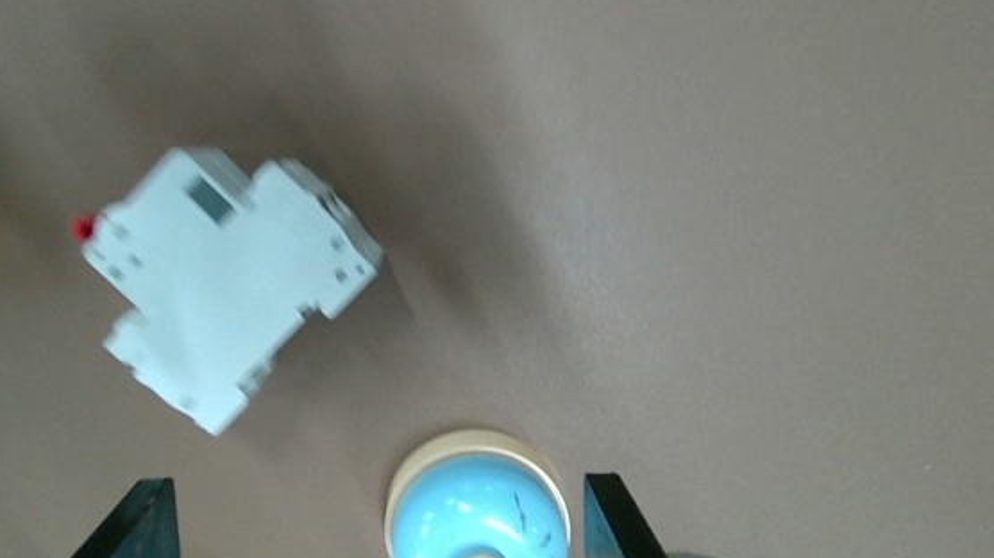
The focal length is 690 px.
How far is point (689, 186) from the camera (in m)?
0.229
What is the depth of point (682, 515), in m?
0.246
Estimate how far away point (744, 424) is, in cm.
24.0
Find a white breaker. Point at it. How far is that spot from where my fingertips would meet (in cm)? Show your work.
Where the fingertips would meet: at (380, 487), depth: about 16.4 cm
White breaker: at (226, 258), depth: about 20.1 cm
Ahead = object depth - fingertip depth = 20.1 - 16.4 = 3.7 cm
Right of the fingertips: about -4.7 cm
Down from the fingertips: about -5.3 cm
Total distance = sqrt(ahead^2 + right^2 + down^2) = sqrt(3.7^2 + (-4.7)^2 + (-5.3)^2) = 8.0 cm
